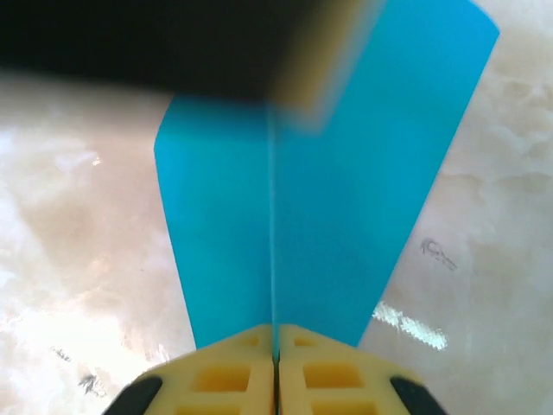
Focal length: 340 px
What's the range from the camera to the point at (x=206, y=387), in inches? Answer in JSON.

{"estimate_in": 2.7}

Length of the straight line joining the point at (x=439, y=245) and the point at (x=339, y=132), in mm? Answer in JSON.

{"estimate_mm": 53}

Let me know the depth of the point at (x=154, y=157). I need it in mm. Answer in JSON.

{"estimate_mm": 122}

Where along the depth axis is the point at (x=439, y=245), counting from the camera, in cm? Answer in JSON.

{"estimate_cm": 11.8}

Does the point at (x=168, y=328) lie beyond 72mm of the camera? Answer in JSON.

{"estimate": true}

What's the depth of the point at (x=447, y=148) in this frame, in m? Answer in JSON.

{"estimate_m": 0.122}

